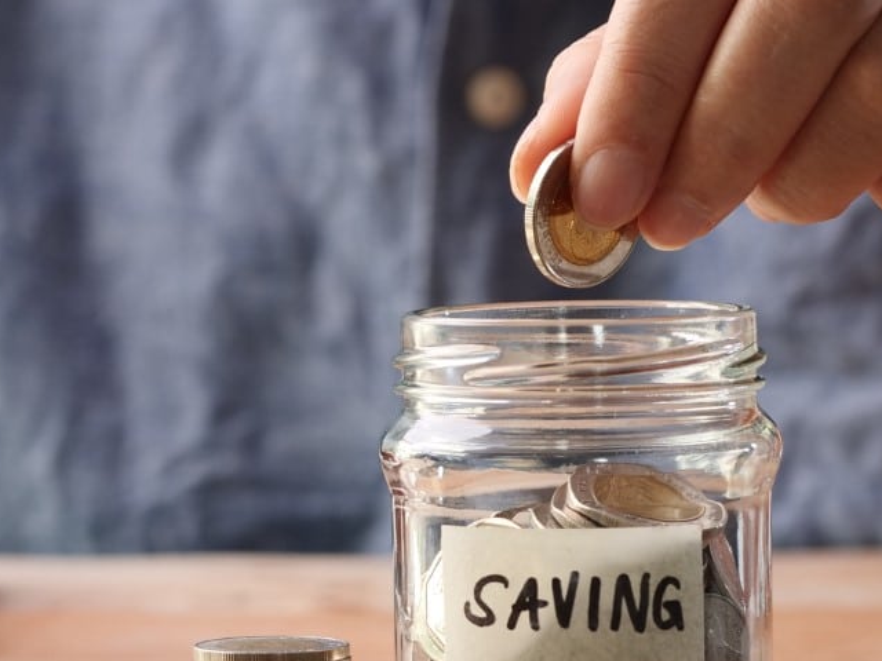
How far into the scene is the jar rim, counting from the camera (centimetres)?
51 cm
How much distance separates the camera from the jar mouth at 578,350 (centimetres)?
50 cm
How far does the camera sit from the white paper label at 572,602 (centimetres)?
47 cm
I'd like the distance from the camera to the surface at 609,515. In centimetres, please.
48 cm
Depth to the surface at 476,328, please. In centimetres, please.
50 cm
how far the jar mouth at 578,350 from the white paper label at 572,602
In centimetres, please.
5 cm
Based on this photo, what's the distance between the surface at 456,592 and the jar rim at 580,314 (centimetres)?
6 cm
